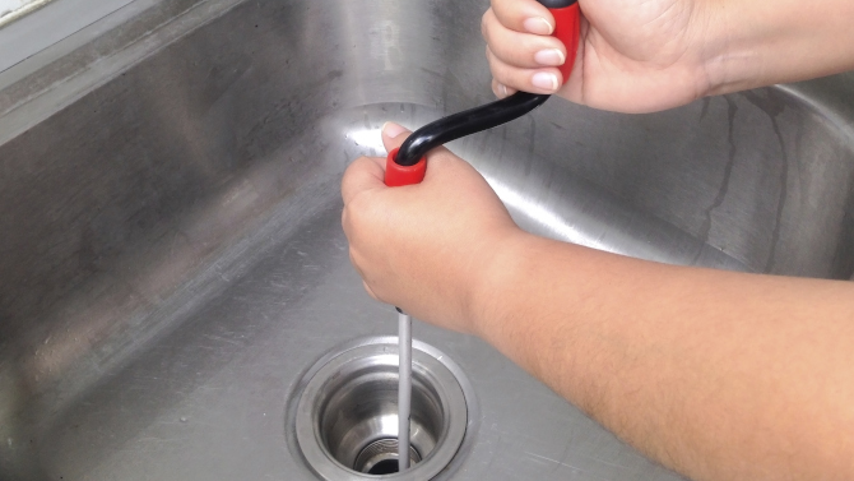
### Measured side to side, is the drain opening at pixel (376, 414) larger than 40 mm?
yep

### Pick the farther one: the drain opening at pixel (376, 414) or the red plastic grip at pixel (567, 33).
the drain opening

